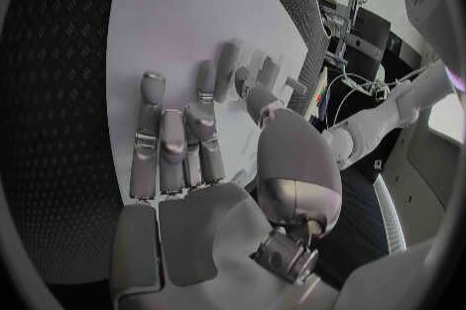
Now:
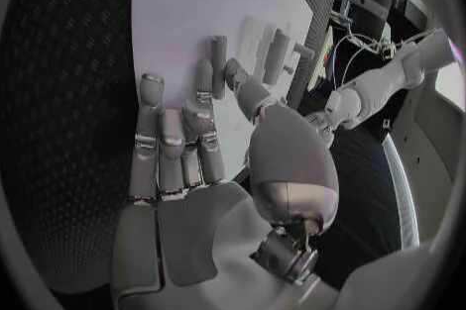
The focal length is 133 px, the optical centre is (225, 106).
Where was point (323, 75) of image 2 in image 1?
[316, 115]
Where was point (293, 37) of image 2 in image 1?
[286, 69]
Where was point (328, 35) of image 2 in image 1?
[323, 75]
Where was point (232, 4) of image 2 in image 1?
[220, 22]
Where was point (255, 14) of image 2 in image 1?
[245, 37]
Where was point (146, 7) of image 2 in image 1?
[127, 6]
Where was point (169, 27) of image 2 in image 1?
[148, 32]
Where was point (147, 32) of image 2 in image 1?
[125, 32]
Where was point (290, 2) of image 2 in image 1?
[284, 33]
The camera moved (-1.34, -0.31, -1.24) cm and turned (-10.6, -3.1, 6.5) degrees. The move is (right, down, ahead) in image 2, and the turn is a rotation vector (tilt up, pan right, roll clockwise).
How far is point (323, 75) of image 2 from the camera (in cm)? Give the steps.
In image 1: (316, 115)
Lens distortion: too large to triangulate
Estimated depth ≈ 127.0 cm
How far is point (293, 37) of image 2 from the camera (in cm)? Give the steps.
In image 1: (286, 69)
Lens distortion: too large to triangulate
Estimated depth ≈ 23.0 cm
